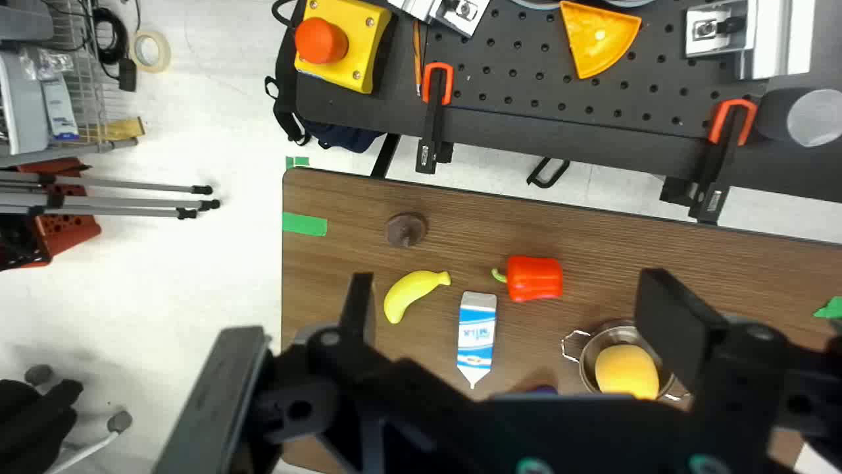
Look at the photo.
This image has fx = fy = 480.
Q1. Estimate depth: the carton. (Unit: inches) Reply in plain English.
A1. Along the camera's viewing axis, the carton is 21 inches out.

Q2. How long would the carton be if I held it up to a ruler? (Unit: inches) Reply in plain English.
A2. The true length of the carton, not its pixel size, is 4 inches.

